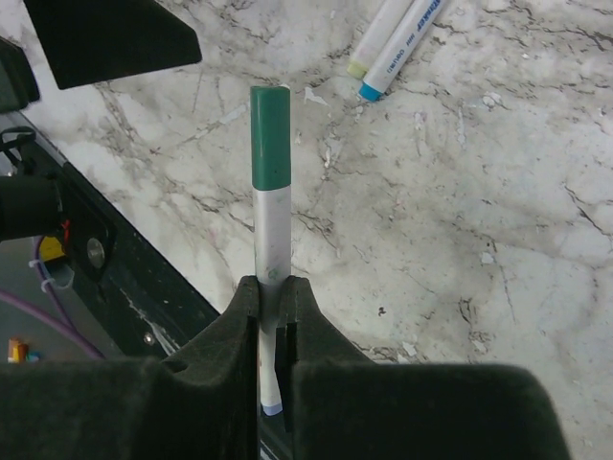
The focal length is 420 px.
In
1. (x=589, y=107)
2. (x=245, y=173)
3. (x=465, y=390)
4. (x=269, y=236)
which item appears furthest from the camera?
(x=245, y=173)

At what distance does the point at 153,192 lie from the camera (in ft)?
1.13

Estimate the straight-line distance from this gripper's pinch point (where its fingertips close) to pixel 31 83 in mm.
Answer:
93

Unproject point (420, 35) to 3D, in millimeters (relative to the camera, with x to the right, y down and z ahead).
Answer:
(54, -93, 199)

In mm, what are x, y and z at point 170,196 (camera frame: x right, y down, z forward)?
(-110, -27, 332)

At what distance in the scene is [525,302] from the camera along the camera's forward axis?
195 millimetres

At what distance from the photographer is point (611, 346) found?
0.18 meters

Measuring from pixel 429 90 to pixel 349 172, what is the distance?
0.197 feet

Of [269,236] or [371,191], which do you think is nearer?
[269,236]

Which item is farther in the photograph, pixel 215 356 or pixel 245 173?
pixel 245 173

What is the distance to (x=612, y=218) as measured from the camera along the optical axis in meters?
0.17

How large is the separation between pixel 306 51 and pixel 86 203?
10.85 inches

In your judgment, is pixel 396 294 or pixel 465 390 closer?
pixel 465 390

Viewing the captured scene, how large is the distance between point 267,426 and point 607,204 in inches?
6.42

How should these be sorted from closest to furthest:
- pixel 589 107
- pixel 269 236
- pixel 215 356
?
pixel 215 356 → pixel 269 236 → pixel 589 107

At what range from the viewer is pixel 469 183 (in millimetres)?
201

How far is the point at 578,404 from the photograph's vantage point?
188 millimetres

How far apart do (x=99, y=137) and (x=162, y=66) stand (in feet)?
0.79

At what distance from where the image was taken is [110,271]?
398mm

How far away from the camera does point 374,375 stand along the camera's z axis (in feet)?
0.11

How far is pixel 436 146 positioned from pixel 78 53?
171 mm

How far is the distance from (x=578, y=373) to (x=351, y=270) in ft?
0.39

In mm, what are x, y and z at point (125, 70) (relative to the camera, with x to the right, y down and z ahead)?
(-79, -70, 179)

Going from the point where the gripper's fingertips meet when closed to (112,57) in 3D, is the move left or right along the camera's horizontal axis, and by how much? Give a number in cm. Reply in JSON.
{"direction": "left", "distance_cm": 7.4}

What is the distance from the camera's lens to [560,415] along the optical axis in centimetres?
19.3

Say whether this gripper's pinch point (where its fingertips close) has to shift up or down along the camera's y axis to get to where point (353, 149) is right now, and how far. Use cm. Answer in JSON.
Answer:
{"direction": "up", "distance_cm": 6.5}

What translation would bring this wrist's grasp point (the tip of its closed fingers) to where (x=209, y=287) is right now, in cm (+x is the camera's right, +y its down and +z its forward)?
(-6.5, 2.6, 17.2)
